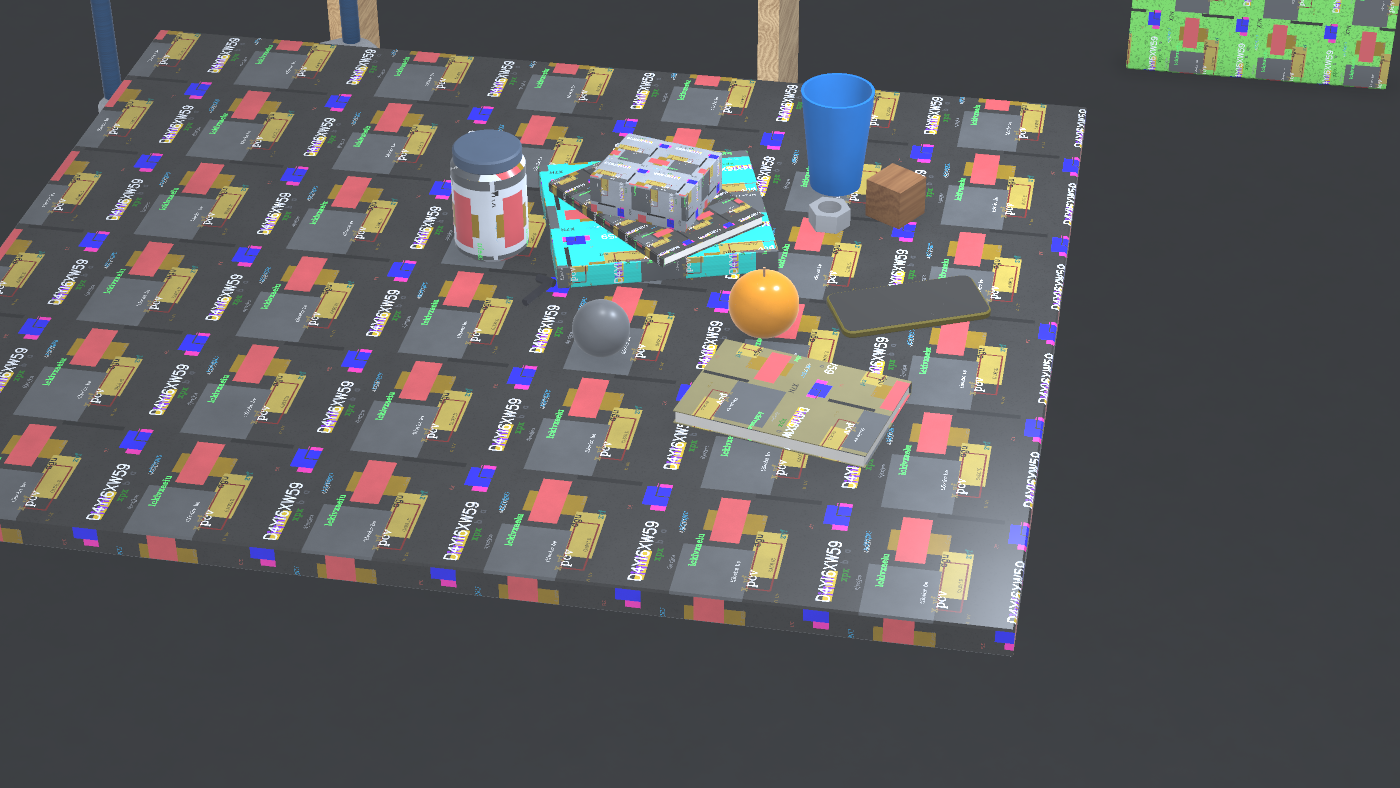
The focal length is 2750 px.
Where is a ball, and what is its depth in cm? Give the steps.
Pixel: (601, 328)
Opposite edges: (572, 328), (629, 328)
Apparent span = 629 - 572 = 57 px
True span: about 5.5 cm
Distance from the camera = focal length * true span / apparent span = 2750 * 5.5 / 57 = 265.4 cm
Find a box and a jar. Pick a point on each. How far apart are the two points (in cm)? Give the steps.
Box: at (656, 182), depth: about 280.7 cm
Jar: at (489, 195), depth: about 278.1 cm
Difference in the image plane: about 16.9 cm
Depth difference = 280.7 - 278.1 = 2.6 cm
Straight-line distance = sqrt(difference in the image plane^2 + depth difference^2) = sqrt(16.9^2 + 2.6^2) = 17.1 cm
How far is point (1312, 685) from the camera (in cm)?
369.9
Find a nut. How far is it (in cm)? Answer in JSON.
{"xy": [829, 215], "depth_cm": 286.8}
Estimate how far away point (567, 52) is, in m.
5.191
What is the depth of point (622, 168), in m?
2.830
